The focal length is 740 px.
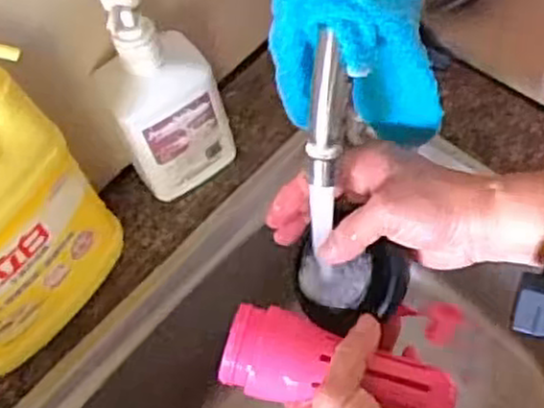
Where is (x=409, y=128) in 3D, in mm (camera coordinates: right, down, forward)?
(83, -46, 440)

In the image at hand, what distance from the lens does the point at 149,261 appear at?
599 mm

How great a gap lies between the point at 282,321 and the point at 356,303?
0.04m

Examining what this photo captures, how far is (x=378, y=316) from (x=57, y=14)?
11.60 inches

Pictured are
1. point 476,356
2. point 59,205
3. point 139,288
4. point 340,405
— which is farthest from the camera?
point 476,356

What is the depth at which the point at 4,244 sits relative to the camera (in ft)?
1.53

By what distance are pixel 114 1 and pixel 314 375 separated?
260mm

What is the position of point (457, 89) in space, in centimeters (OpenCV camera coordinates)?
(16.5, -10.1, 64.1)

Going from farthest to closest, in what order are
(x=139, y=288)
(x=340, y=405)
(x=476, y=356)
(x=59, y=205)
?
(x=476, y=356), (x=139, y=288), (x=59, y=205), (x=340, y=405)

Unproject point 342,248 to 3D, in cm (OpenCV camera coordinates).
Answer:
(4.1, 2.5, 42.0)

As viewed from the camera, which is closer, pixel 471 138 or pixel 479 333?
pixel 471 138

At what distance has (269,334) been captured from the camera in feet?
1.36

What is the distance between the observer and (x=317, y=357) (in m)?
0.41

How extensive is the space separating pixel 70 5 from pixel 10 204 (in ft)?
0.48

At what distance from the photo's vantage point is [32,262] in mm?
492

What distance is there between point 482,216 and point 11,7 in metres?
0.32

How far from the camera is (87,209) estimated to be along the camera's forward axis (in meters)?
0.52

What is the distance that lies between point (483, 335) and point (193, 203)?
12.29 inches

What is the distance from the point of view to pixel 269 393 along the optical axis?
42.1 cm

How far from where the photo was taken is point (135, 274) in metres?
0.59

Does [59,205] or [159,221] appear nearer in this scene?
[59,205]

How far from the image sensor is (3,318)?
50.1 centimetres
